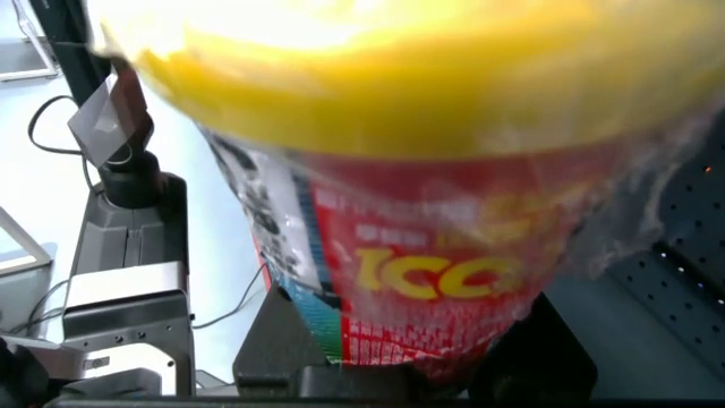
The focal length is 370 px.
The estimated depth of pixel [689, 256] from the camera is 0.360 metres.
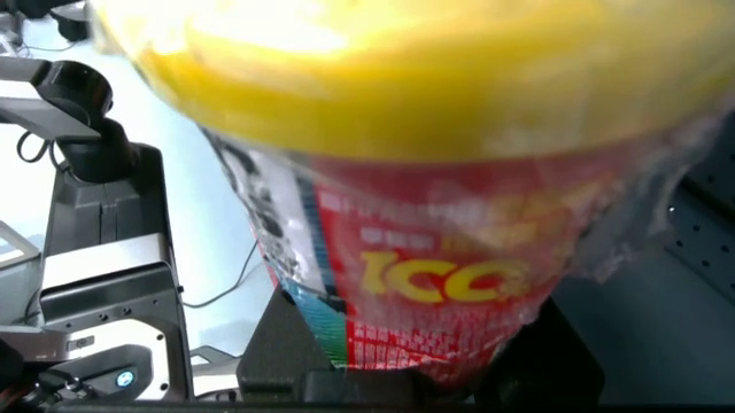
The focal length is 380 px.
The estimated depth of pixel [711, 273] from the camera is 0.339 metres.
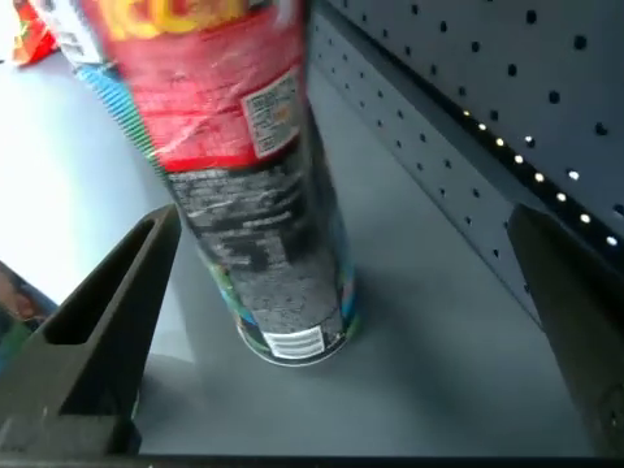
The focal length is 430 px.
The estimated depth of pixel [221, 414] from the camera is 0.212 metres.
